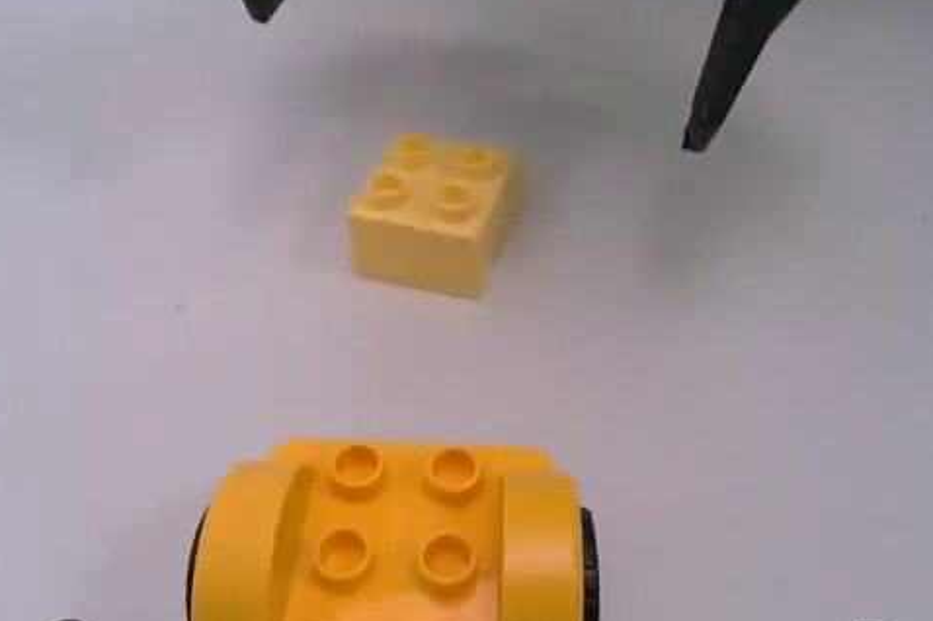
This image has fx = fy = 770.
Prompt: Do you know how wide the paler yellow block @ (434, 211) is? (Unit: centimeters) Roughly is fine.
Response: Around 4 centimeters across.

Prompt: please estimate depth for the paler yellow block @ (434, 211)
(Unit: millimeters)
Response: 173 millimeters, roughly.

